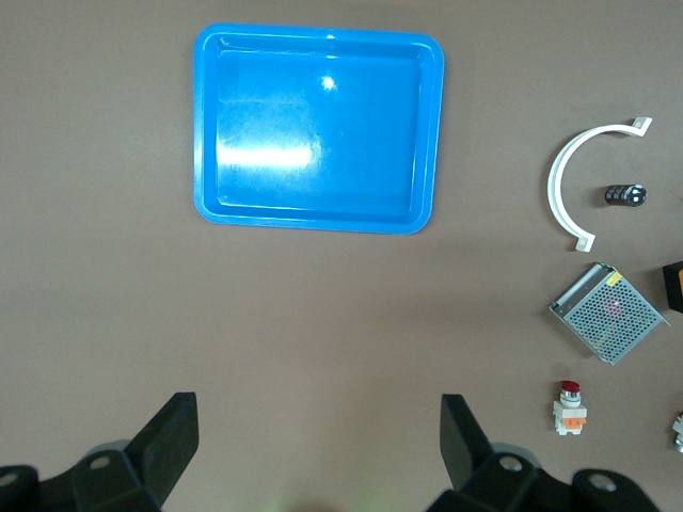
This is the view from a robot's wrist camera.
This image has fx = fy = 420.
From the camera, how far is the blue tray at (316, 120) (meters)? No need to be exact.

I'd estimate 0.58 meters.

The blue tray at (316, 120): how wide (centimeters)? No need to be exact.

About 33 centimeters, judging by the image.

